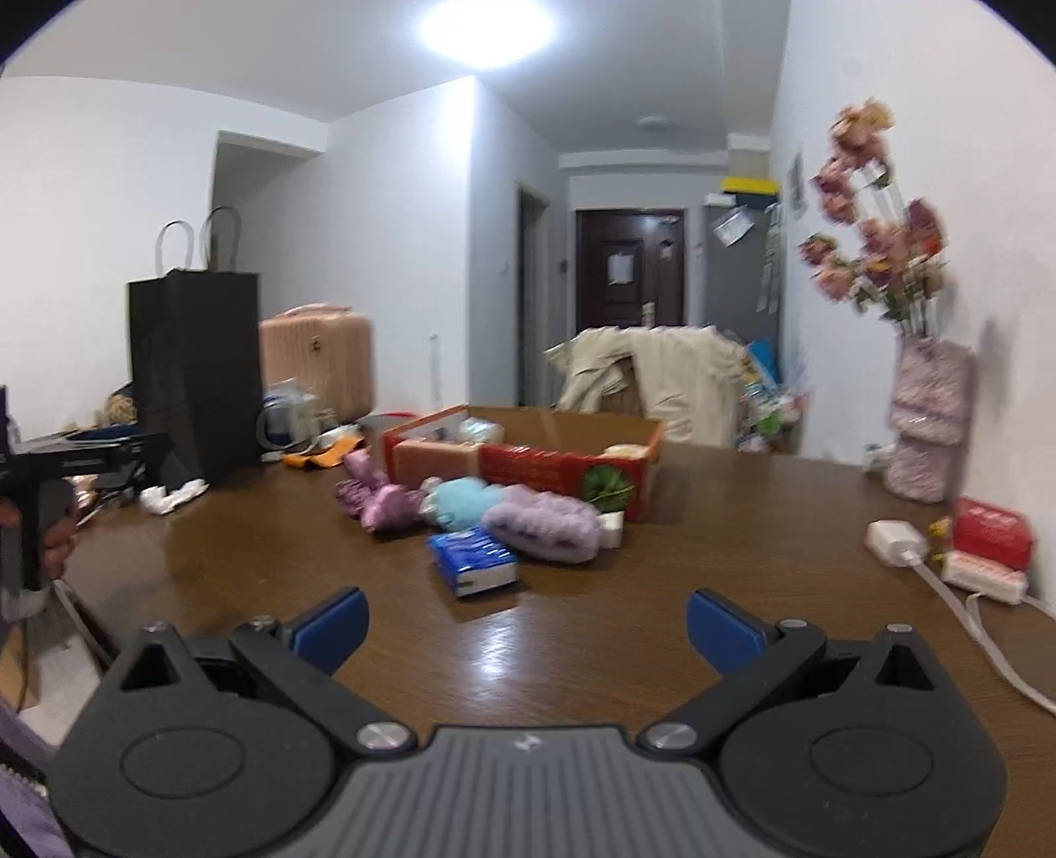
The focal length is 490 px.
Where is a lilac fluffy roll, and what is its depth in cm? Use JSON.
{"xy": [542, 522], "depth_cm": 41.9}
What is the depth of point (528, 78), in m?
2.535
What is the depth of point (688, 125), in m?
3.142
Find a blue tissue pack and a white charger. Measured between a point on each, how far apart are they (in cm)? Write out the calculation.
Blue tissue pack: at (472, 561), depth: about 37.9 cm
White charger: at (895, 542), depth: about 38.5 cm
Gap across the image: about 40.5 cm
Depth gap = 38.5 - 37.9 = 0.6 cm
Total distance = sqrt(gap across the image^2 + depth gap^2) = sqrt(40.5^2 + 0.6^2) = 40.5 cm
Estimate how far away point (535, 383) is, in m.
4.432
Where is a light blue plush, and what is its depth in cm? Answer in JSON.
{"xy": [462, 502], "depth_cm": 47.3}
